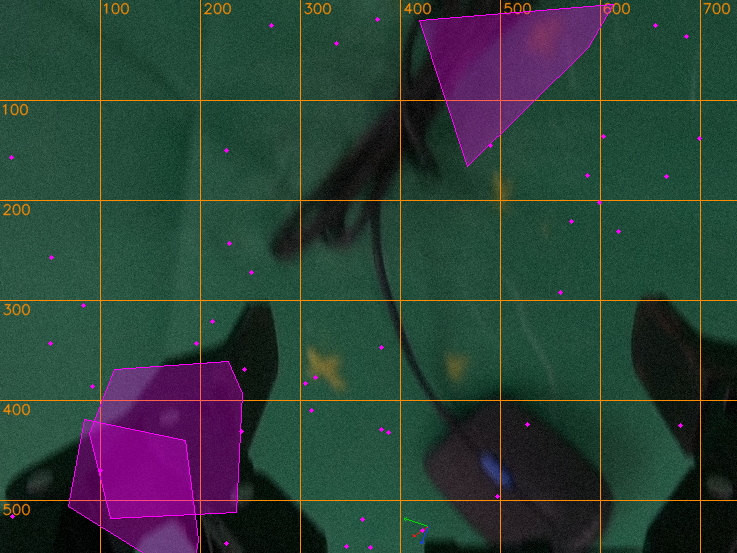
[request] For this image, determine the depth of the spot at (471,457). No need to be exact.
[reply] 258 millimeters
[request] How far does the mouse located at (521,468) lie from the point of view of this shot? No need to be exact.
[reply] 257 millimeters
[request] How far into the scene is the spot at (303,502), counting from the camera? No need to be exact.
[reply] 257 millimeters
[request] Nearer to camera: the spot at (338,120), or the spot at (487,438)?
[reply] the spot at (338,120)
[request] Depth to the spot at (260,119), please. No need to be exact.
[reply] 196 millimeters
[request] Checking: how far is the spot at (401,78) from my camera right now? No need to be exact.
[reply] 196 millimeters
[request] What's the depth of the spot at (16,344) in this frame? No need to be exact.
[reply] 208 millimeters
